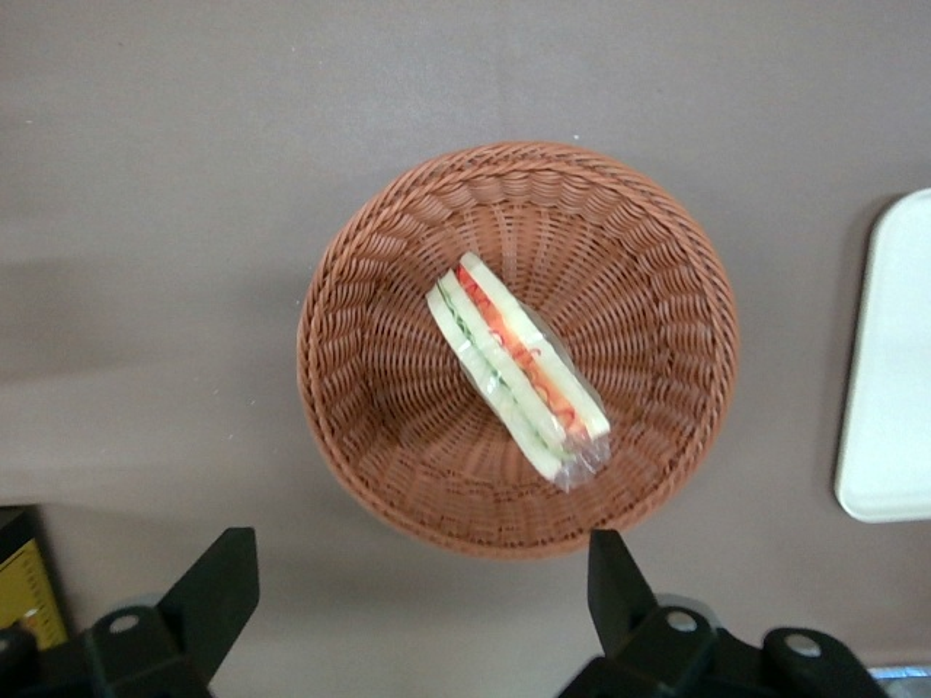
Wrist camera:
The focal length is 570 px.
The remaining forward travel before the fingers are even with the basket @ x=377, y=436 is two hundred fifty-seven millimetres.
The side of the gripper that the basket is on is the left.
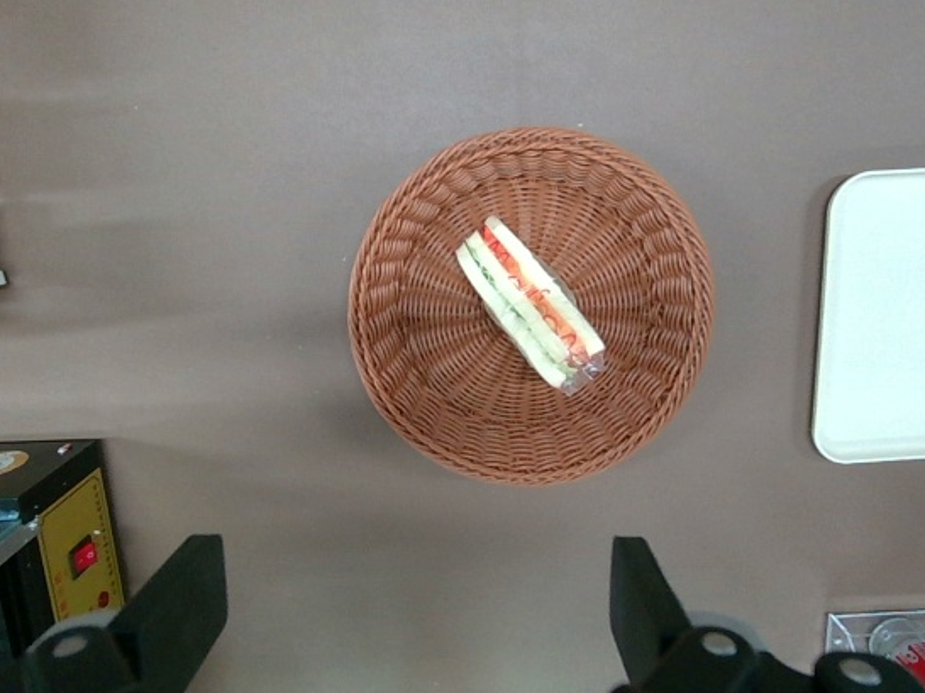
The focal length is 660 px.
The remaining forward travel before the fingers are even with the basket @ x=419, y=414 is three hundred ninety-three millimetres.
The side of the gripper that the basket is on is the left.
